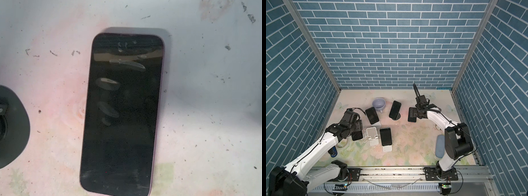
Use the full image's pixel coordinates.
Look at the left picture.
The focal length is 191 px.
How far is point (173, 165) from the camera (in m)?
0.183
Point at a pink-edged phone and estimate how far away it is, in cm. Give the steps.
Pixel: (122, 115)
Edges: (85, 111), (157, 118)
Size in the image = √((157 - 85)² + (118 - 111)²) = 72 px
True size ≈ 7.0 cm
Depth = focal length · true size / size in the image = 191 · 7.0 / 72 = 18.6 cm
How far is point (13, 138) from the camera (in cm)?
20.7
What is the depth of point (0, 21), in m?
0.214
